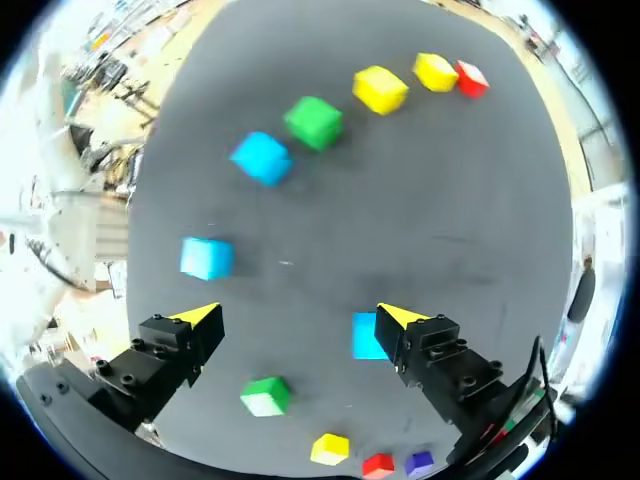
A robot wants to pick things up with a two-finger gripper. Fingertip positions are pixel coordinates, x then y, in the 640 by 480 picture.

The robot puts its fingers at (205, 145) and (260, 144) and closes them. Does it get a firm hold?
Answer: No

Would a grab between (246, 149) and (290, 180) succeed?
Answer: Yes

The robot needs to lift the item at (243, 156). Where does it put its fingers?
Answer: [[242, 143], [294, 189]]

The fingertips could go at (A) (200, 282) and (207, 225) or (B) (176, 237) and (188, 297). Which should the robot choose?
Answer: A

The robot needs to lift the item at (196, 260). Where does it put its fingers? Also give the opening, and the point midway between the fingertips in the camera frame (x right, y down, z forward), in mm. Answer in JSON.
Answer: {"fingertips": [[205, 225], [220, 290]], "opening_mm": 61, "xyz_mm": [-84, 22, 176]}

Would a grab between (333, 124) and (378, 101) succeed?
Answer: No

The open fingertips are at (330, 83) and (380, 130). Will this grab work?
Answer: No

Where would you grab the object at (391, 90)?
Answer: [[356, 73], [403, 119]]

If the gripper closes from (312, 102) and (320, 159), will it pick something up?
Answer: Yes

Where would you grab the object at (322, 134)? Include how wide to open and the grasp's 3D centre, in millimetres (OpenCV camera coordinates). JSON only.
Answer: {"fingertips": [[297, 152], [344, 114]], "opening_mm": 57, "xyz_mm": [14, -88, 170]}

